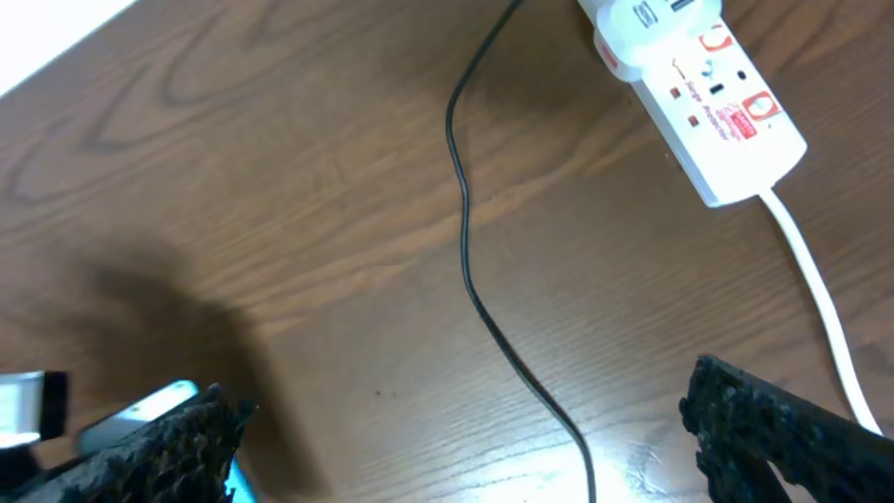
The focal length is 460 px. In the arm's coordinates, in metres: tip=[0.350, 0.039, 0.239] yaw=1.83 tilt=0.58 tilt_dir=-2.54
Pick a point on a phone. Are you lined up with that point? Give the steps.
Phone: pixel (101, 438)
Where the gripper would land: (515, 333)
Gap right in the picture ≈ -0.250 m
Gap up in the picture ≈ -0.063 m
Picture right, in the arm's axes = (cos(yaw), sin(yaw)) = (cos(1.83), sin(1.83)) = (-0.256, 0.967)
Picture up, in the arm's axes = (-sin(yaw), cos(yaw)) = (-0.967, -0.256)
Move = gap right * picture right + gap up * picture up = -0.250 * (-0.256, 0.967) + (-0.063) * (-0.967, -0.256) = (0.125, -0.226) m
New position = tip + move = (0.350, 0.039) + (0.125, -0.226) = (0.475, -0.187) m
Distance to move = sqrt(0.125^2 + (-0.226)^2) = 0.258 m
Lined up (within 0.02 m)? 0.258 >= 0.02, so no
